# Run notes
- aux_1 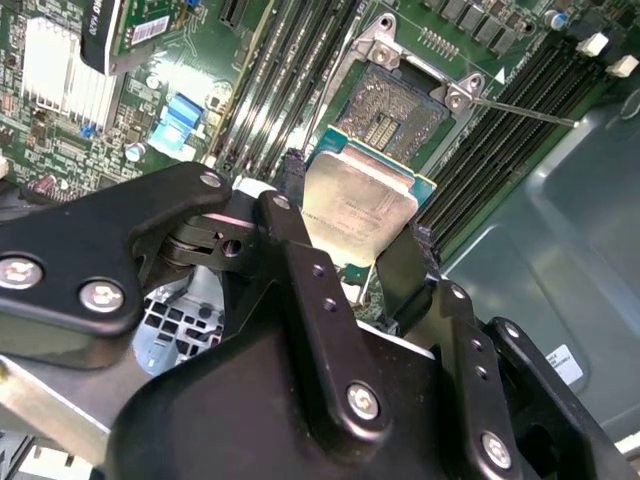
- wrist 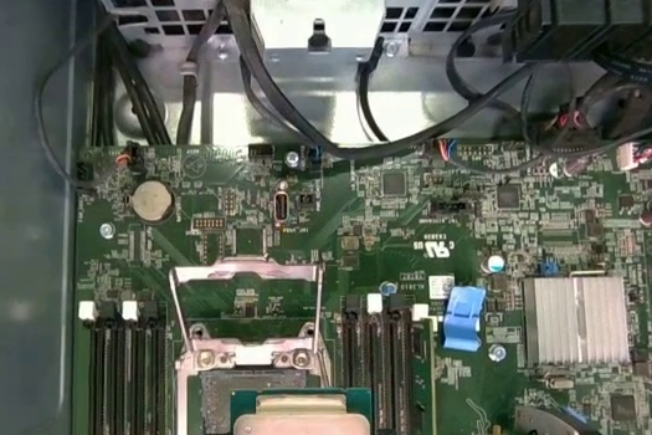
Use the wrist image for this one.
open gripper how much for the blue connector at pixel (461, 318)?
Around 1.8 centimetres.

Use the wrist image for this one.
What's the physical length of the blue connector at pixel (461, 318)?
Around 3.1 centimetres.

